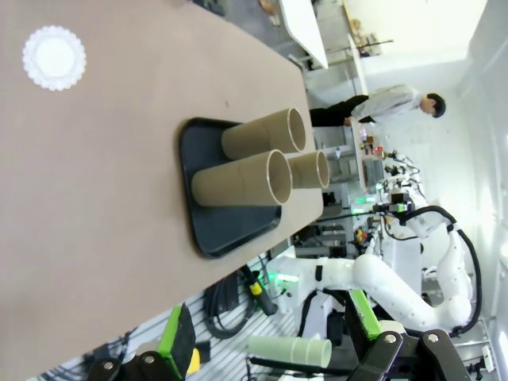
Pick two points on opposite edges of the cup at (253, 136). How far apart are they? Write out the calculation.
Physical size ≈ 16.9 cm
Edge pixels: (222, 142), (304, 128)
Size in pixels = √((304 - 222)² + (142 - 128)²) = 83 px
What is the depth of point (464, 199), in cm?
405.7
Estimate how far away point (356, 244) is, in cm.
230.5
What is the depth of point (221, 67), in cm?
61.9
